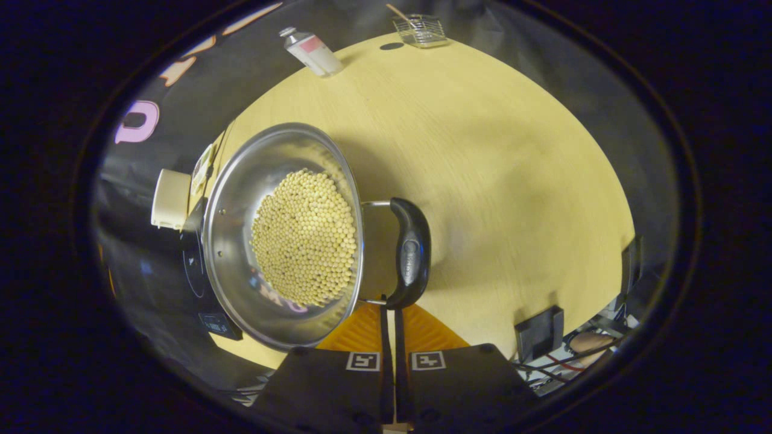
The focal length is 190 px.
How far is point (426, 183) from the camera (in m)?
0.195
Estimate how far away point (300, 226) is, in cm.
23.1
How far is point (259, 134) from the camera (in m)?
0.183
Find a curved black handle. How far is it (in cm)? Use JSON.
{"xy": [417, 252], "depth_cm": 10.5}
